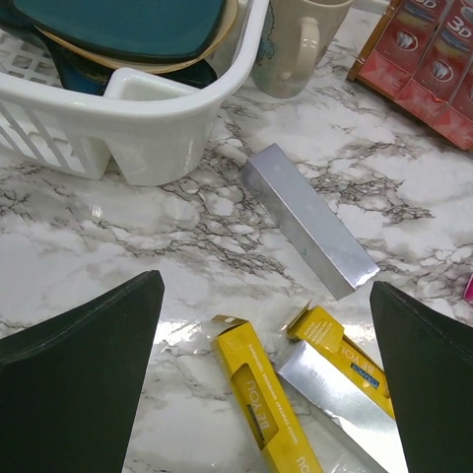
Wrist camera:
For someone being photographed and looking back at this camera, is the red carton at pixel <465, 122> on their right or left? left
Swinging the camera right or left would put the red carton at pixel <465, 122> closer to the centre of view. Which is it? right
